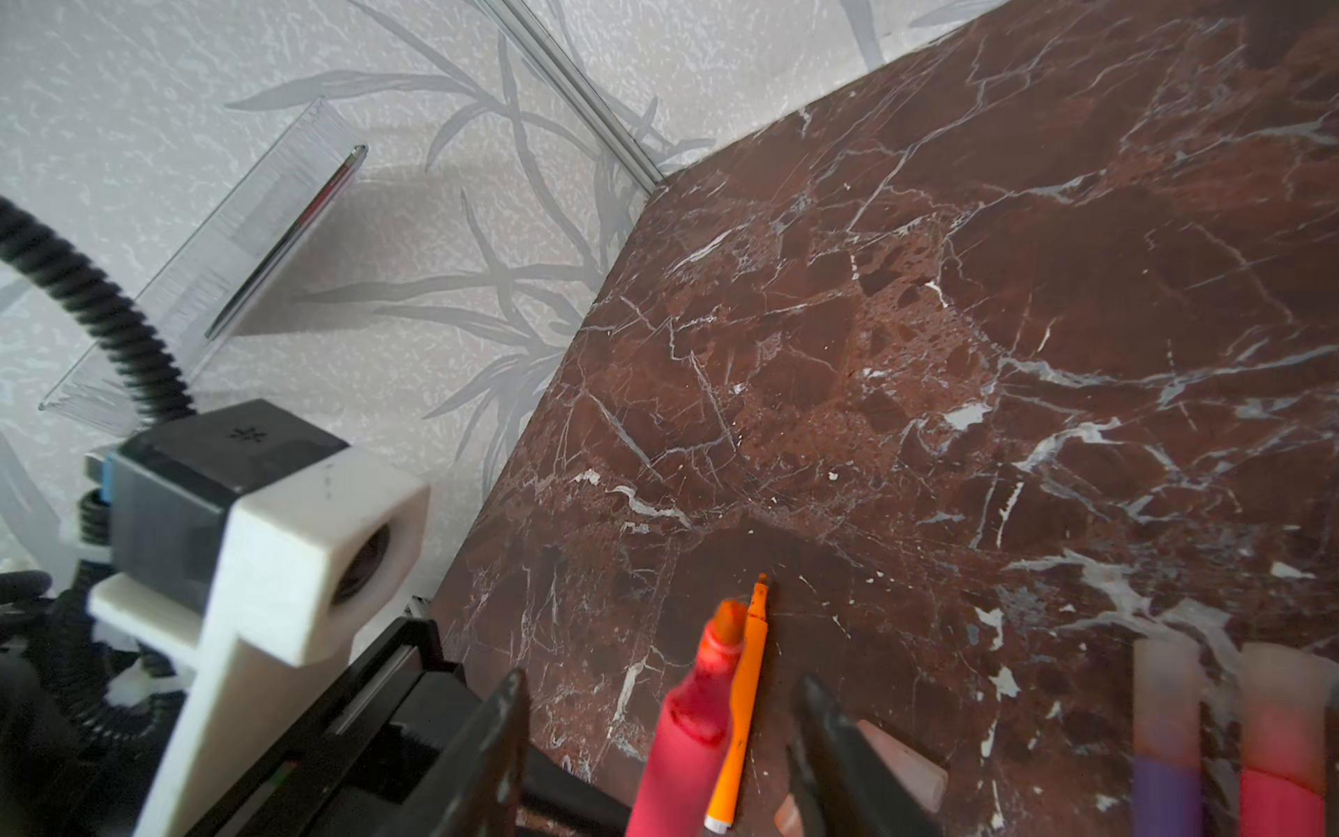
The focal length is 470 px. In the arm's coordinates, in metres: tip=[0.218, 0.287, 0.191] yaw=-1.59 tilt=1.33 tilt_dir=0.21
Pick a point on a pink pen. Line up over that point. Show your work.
Pink pen: at (690, 745)
Going straight down, the gripper lands at: (663, 697)
Offset right in the picture ≈ 0.004 m
Offset up in the picture ≈ -0.008 m
Picture right, in the arm's axes = (cos(yaw), sin(yaw)) = (cos(-1.59), sin(-1.59)) = (-0.019, -1.000)
Picture up, in the arm's axes = (-sin(yaw), cos(yaw)) = (1.000, -0.019)
Move = offset right × picture right + offset up × picture up = 0.004 × (-0.019, -1.000) + (-0.008) × (1.000, -0.019) = (-0.008, -0.004) m
Target = tip + move = (0.218, 0.287) + (-0.008, -0.004) = (0.210, 0.283) m
Length of the move = √((-0.008)² + (-0.004)²) = 0.009 m
Lined up before moving (within 0.02 m)? 0.009 < 0.02, so yes
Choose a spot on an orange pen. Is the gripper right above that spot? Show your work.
Orange pen: at (727, 803)
Going straight down, the gripper lands at: (663, 697)
Offset right in the picture ≈ -0.104 m, ignoring height (the point only appears right of the landing spot because of the viewpoint)
Offset up in the picture ≈ 0.008 m, ignoring height (the point only appears below the landing spot because of the viewpoint)
Picture right, in the arm's axes = (cos(yaw), sin(yaw)) = (cos(-1.59), sin(-1.59)) = (-0.019, -1.000)
Picture up, in the arm's axes = (-sin(yaw), cos(yaw)) = (1.000, -0.019)
Move = offset right × picture right + offset up × picture up = -0.104 × (-0.019, -1.000) + 0.008 × (1.000, -0.019) = (0.010, 0.104) m
Target = tip + move = (0.218, 0.287) + (0.010, 0.104) = (0.228, 0.391) m
Length of the move = √(0.010² + 0.104²) = 0.104 m
Lined up (within 0.02 m)? 0.104 ≥ 0.02, so no
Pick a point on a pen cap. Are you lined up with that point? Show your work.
Pen cap: at (1169, 675)
Going straight down, the gripper lands at: (663, 697)
Offset right in the picture ≈ 0.084 m
Offset up in the picture ≈ 0.024 m
Picture right, in the arm's axes = (cos(yaw), sin(yaw)) = (cos(-1.59), sin(-1.59)) = (-0.019, -1.000)
Picture up, in the arm's axes = (-sin(yaw), cos(yaw)) = (1.000, -0.019)
Move = offset right × picture right + offset up × picture up = 0.084 × (-0.019, -1.000) + 0.024 × (1.000, -0.019) = (0.022, -0.084) m
Target = tip + move = (0.218, 0.287) + (0.022, -0.084) = (0.240, 0.203) m
Length of the move = √(0.022² + (-0.084)²) = 0.087 m
Lined up (within 0.02 m)? 0.087 ≥ 0.02, so no
